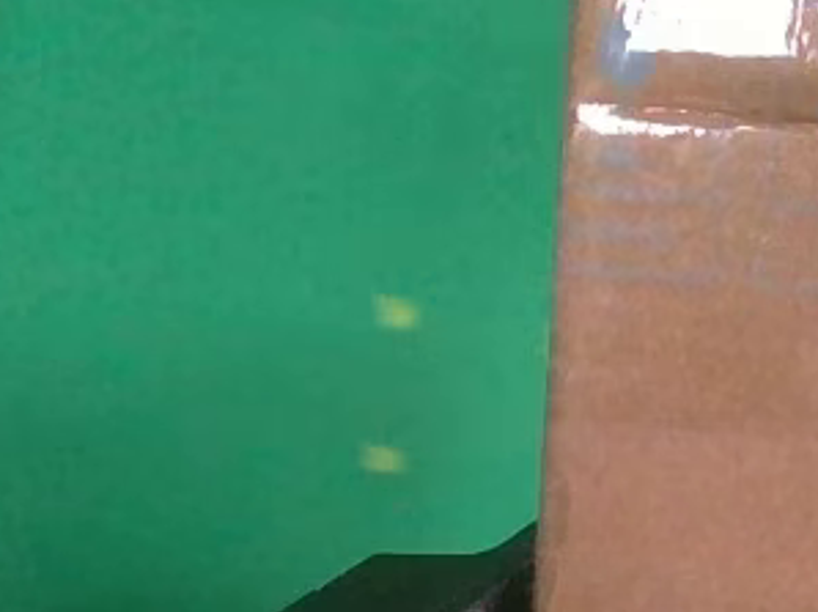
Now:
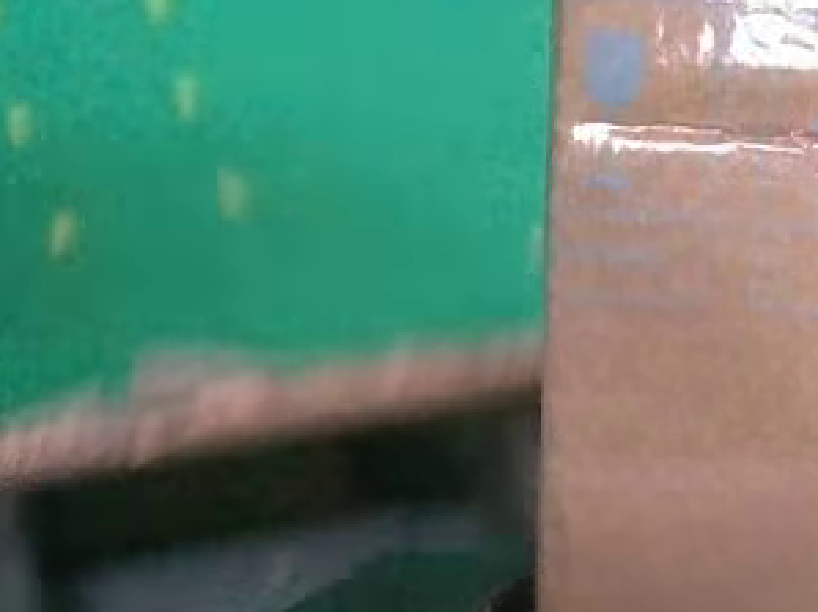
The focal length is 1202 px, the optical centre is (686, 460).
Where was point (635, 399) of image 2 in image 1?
moved
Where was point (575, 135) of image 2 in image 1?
moved
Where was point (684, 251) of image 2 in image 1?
moved
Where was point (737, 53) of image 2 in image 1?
moved
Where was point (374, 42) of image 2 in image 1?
hidden
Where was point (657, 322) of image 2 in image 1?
moved
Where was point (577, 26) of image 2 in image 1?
moved
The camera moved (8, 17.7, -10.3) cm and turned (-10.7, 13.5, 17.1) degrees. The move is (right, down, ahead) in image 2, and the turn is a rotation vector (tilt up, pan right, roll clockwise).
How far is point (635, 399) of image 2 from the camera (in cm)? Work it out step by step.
In image 1: it moved, so can't triangulate
Depth ≈ 11.9 cm
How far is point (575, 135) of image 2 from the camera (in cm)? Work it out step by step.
In image 1: it moved, so can't triangulate
Depth ≈ 11.7 cm
